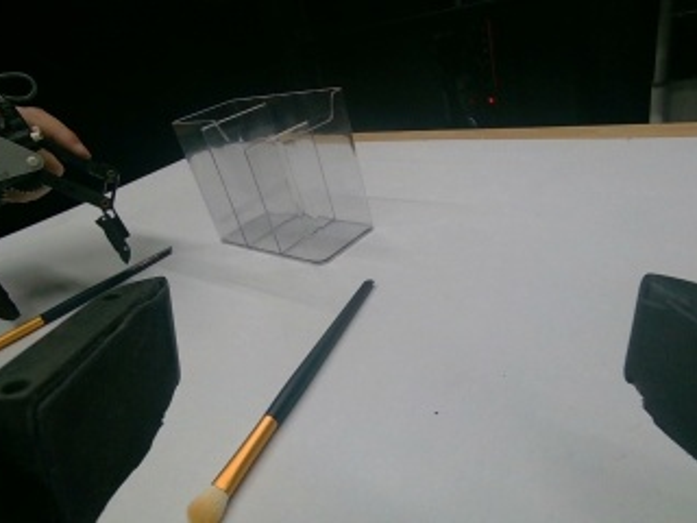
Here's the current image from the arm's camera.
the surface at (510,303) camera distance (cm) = 23.6
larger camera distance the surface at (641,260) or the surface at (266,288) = surface at (266,288)
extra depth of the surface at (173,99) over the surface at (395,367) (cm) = 73.1
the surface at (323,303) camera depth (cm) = 27.6
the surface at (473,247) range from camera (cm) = 29.3
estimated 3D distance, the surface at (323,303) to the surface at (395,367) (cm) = 7.5
